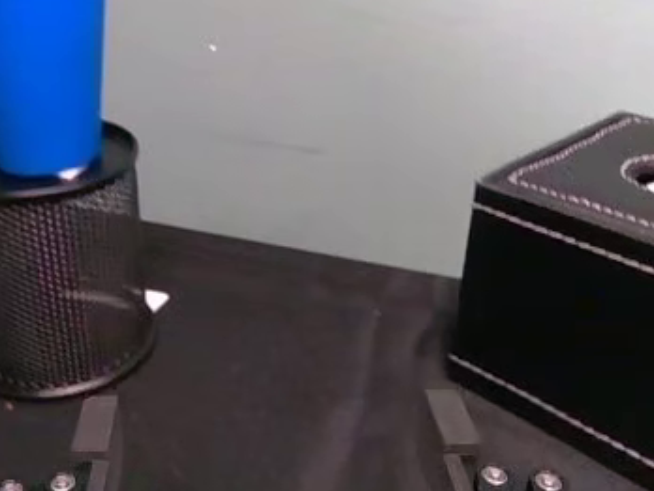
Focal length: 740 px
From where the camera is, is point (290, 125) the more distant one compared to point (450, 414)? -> Yes
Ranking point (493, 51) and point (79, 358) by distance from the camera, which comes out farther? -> Point (493, 51)
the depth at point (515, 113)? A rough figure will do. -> 63 cm
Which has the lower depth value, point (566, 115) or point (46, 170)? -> Point (46, 170)
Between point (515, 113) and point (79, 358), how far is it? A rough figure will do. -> 45 cm
